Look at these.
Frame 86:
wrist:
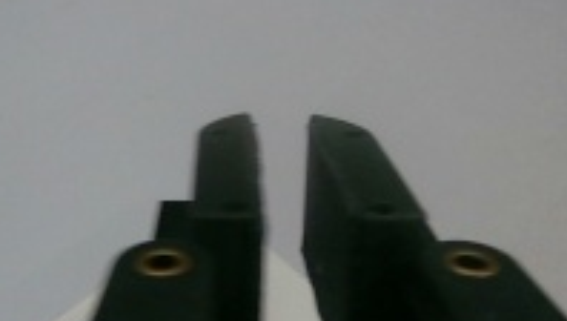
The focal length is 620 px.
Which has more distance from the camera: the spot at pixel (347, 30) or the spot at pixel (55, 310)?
the spot at pixel (347, 30)
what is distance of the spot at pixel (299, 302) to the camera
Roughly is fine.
18 cm
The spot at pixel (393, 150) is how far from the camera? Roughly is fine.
27 cm
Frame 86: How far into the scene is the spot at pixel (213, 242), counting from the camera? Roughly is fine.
8 cm
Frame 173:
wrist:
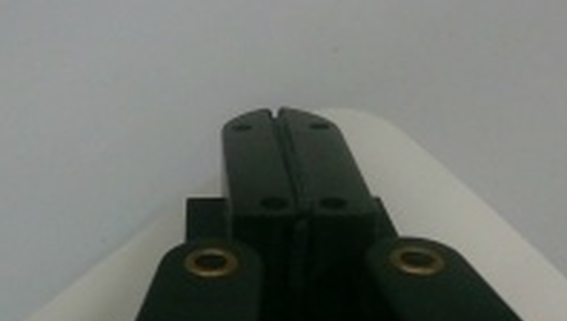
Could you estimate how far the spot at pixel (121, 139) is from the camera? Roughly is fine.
16 cm
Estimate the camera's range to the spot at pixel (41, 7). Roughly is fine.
18 cm
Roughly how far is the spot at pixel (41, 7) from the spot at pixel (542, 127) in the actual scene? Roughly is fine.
14 cm
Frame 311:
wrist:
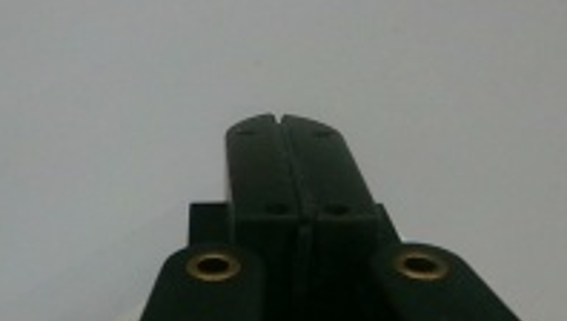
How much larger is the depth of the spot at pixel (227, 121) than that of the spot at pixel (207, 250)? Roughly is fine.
16 cm
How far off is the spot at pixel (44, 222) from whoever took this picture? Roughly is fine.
20 cm
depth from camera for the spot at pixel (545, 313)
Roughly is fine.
20 cm
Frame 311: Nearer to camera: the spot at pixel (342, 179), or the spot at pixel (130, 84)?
the spot at pixel (342, 179)
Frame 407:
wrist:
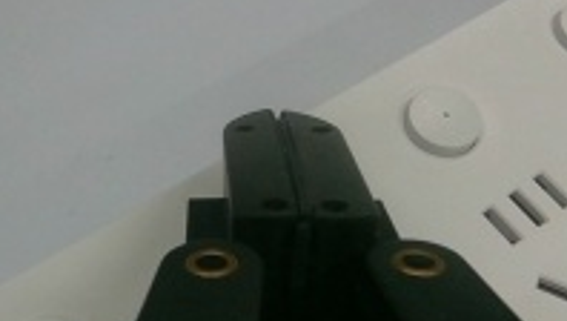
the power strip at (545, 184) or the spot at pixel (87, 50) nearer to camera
the power strip at (545, 184)
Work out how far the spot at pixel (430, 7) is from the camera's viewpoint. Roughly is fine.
19 cm
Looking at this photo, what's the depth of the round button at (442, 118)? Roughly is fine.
12 cm
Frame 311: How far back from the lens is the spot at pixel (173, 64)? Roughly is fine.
26 cm
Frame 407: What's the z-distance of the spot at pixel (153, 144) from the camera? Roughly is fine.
16 cm
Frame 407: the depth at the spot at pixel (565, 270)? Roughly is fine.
11 cm
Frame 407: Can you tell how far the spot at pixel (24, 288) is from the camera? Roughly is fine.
10 cm
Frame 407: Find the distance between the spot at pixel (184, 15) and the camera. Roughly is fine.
18 cm
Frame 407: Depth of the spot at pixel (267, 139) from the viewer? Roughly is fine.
11 cm
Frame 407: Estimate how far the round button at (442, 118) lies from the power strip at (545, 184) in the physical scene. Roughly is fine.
2 cm
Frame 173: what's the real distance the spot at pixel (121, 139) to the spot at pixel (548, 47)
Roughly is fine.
11 cm
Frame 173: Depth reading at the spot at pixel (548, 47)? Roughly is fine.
17 cm
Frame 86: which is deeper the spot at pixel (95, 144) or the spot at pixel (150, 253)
the spot at pixel (95, 144)
